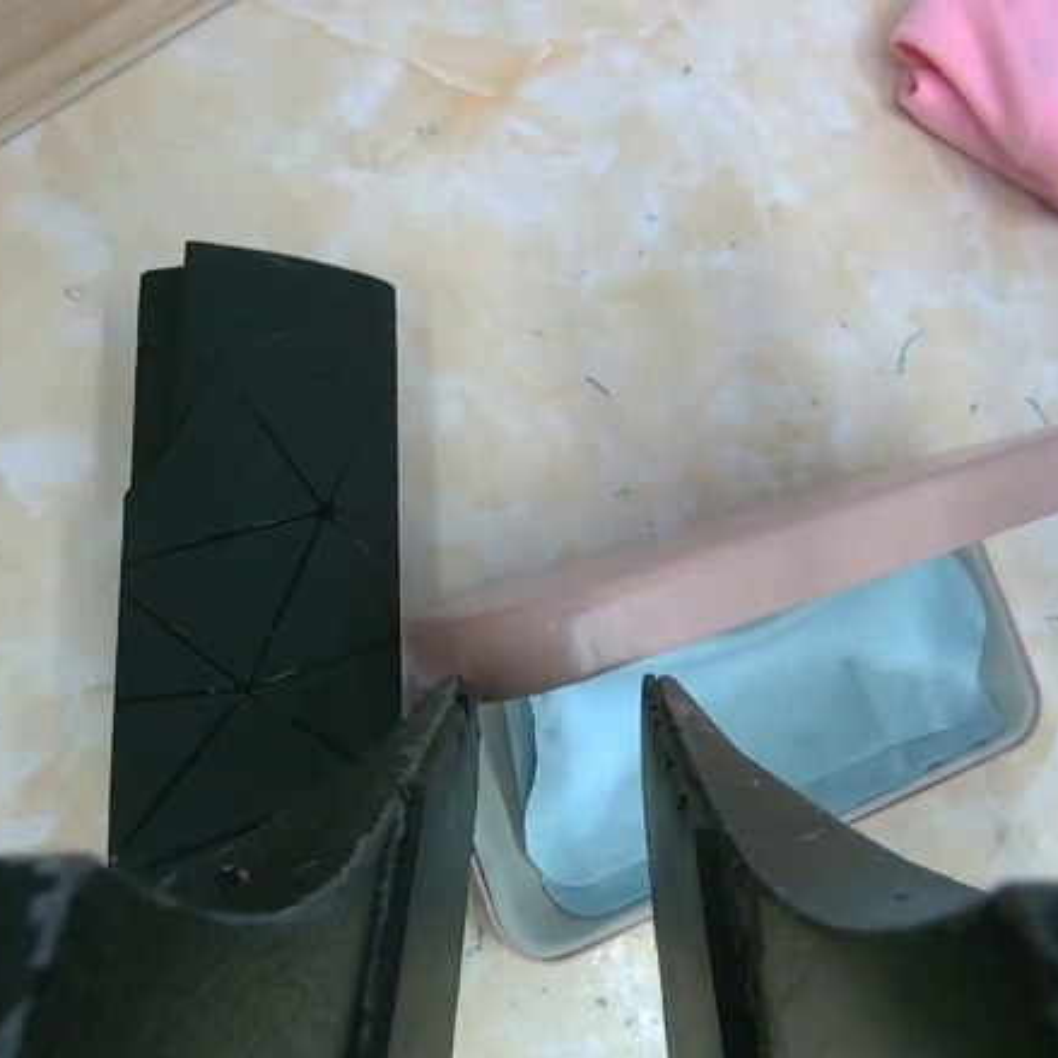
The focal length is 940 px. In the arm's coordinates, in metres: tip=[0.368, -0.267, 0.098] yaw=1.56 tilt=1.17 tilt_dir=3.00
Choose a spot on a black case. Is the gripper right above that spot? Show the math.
Black case: at (256, 555)
Spot straight below the gripper: (560, 700)
Offset right in the picture ≈ -0.049 m
Offset up in the picture ≈ 0.030 m
Picture right, in the arm's axes = (cos(yaw), sin(yaw)) = (cos(1.56), sin(1.56)) = (0.011, 1.000)
Picture up, in the arm's axes = (-sin(yaw), cos(yaw)) = (-1.000, 0.011)
Move = offset right × picture right + offset up × picture up = -0.049 × (0.011, 1.000) + 0.030 × (-1.000, 0.011) = (-0.031, -0.049) m
Target = tip + move = (0.368, -0.267) + (-0.031, -0.049) = (0.337, -0.316) m
Length of the move = √((-0.031)² + (-0.049)²) = 0.058 m
Lined up (within 0.02 m)? 0.058 ≥ 0.02, so no
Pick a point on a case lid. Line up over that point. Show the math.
Case lid: at (806, 543)
Spot straight below the gripper: (560, 700)
Offset right in the picture ≈ 0.043 m
Offset up in the picture ≈ 0.028 m
Picture right, in the arm's axes = (cos(yaw), sin(yaw)) = (cos(1.56), sin(1.56)) = (0.011, 1.000)
Picture up, in the arm's axes = (-sin(yaw), cos(yaw)) = (-1.000, 0.011)
Move = offset right × picture right + offset up × picture up = 0.043 × (0.011, 1.000) + 0.028 × (-1.000, 0.011) = (-0.028, 0.043) m
Target = tip + move = (0.368, -0.267) + (-0.028, 0.043) = (0.340, -0.224) m
Length of the move = √((-0.028)² + 0.043²) = 0.051 m
Lined up to begin with (within 0.02 m)? 0.051 ≥ 0.02, so no
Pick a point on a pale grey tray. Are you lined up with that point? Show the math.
Pale grey tray: at (1013, 700)
Spot straight below the gripper: (560, 700)
Offset right in the picture ≈ 0.152 m
Offset up in the picture ≈ 0.018 m
Picture right, in the arm's axes = (cos(yaw), sin(yaw)) = (cos(1.56), sin(1.56)) = (0.011, 1.000)
Picture up, in the arm's axes = (-sin(yaw), cos(yaw)) = (-1.000, 0.011)
Move = offset right × picture right + offset up × picture up = 0.152 × (0.011, 1.000) + 0.018 × (-1.000, 0.011) = (-0.016, 0.152) m
Target = tip + move = (0.368, -0.267) + (-0.016, 0.152) = (0.352, -0.115) m
Length of the move = √((-0.016)² + 0.152²) = 0.153 m
Lined up (within 0.02 m)? 0.153 ≥ 0.02, so no
